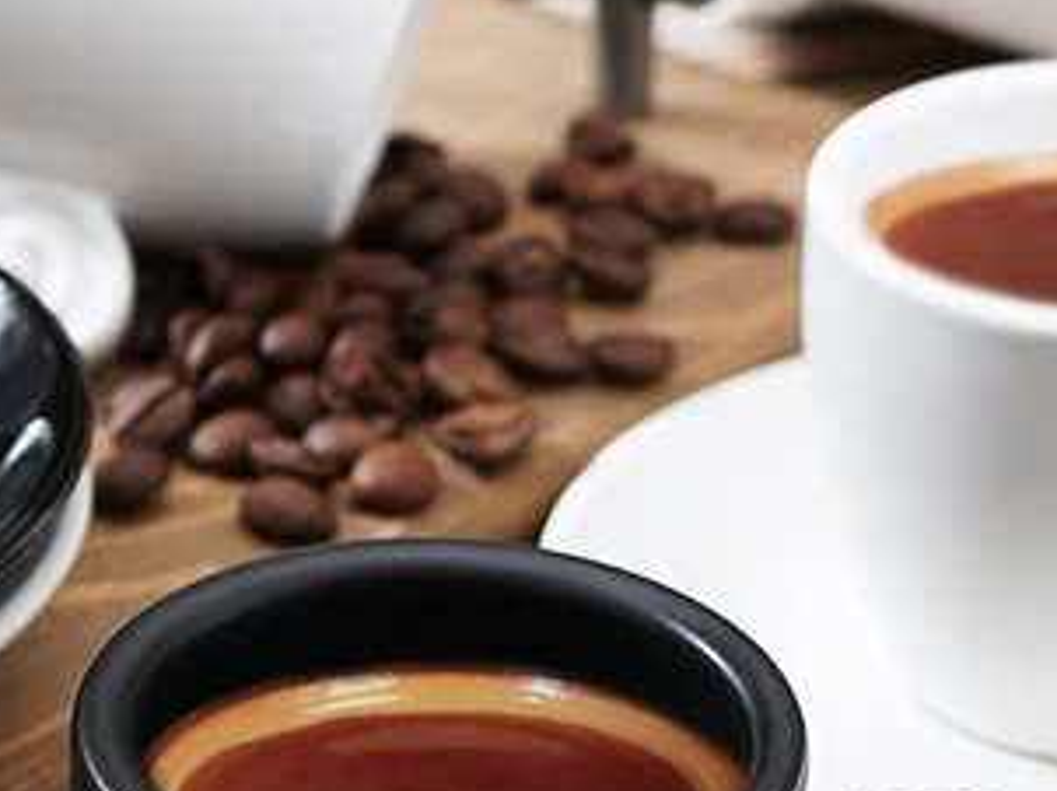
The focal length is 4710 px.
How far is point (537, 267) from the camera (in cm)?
64.4
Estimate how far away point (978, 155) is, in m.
0.54
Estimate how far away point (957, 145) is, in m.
0.54
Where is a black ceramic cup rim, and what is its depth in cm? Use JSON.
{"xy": [439, 561], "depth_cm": 42.2}
